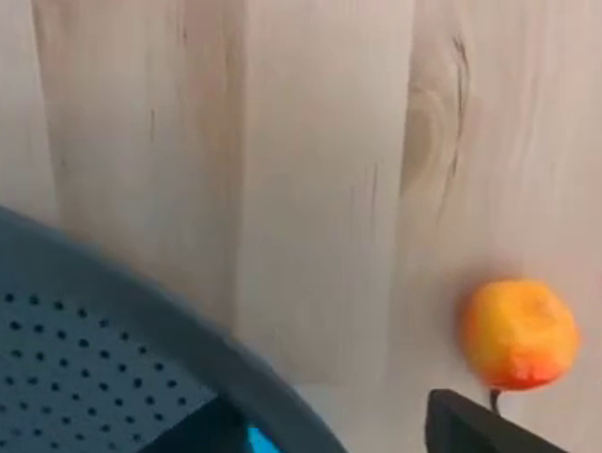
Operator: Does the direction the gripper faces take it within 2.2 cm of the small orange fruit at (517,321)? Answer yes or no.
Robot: No
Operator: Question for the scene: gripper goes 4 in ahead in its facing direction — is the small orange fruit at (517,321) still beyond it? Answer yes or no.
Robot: No
